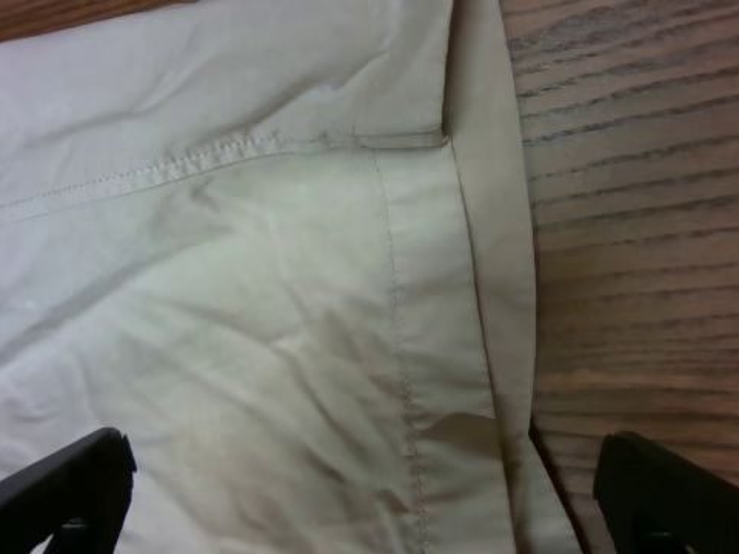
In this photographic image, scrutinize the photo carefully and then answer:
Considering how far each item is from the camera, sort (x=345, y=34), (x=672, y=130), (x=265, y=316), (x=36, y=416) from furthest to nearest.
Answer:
(x=36, y=416), (x=265, y=316), (x=345, y=34), (x=672, y=130)

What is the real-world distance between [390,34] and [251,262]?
0.102 meters

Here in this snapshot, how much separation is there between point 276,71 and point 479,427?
0.510 feet

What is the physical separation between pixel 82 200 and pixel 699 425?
0.261 m

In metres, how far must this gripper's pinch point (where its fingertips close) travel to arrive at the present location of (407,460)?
0.107

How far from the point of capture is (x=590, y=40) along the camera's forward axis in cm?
16.2

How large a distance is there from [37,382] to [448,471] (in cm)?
20.2

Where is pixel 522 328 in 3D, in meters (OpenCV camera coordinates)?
(0.054, 0.018, 0.177)

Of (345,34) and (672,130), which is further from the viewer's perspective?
(345,34)

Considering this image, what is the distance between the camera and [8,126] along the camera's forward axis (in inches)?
9.14

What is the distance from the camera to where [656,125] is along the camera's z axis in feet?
0.523

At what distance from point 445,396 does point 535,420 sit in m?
0.032

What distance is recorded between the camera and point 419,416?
0.191m

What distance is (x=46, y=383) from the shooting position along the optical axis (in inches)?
9.48

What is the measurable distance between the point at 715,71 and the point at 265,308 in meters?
0.175

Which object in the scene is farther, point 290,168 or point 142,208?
point 142,208

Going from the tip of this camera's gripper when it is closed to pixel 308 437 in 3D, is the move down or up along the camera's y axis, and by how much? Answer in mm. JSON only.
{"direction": "down", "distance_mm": 31}

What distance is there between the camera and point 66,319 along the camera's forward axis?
233 mm

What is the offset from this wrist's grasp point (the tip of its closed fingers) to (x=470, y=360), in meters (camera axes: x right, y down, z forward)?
(0.038, -0.004, 0.088)

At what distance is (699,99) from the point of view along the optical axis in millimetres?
155

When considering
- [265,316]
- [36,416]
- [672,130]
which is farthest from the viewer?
[36,416]

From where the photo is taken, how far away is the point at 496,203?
0.175 metres

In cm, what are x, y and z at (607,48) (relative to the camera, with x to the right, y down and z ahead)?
(7.7, -7.4, 16.1)

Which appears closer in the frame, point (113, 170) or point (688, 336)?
point (688, 336)

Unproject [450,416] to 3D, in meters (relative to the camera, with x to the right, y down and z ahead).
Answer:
(0.030, 0.052, 0.187)

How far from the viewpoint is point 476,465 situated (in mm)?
186

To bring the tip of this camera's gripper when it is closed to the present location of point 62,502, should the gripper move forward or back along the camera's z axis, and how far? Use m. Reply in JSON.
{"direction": "back", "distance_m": 0.021}
